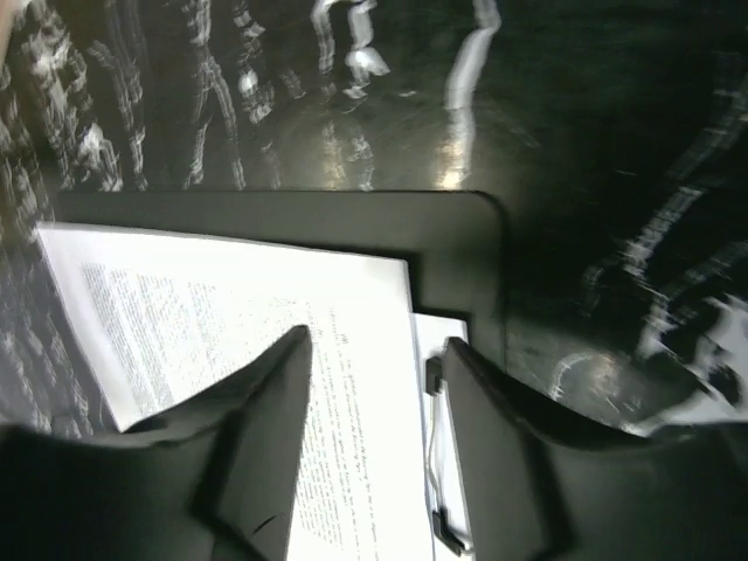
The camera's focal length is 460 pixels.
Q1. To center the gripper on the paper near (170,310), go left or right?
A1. left

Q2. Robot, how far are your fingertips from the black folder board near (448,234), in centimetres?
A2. 4.6 cm

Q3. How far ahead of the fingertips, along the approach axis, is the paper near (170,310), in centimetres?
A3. 8.5 cm

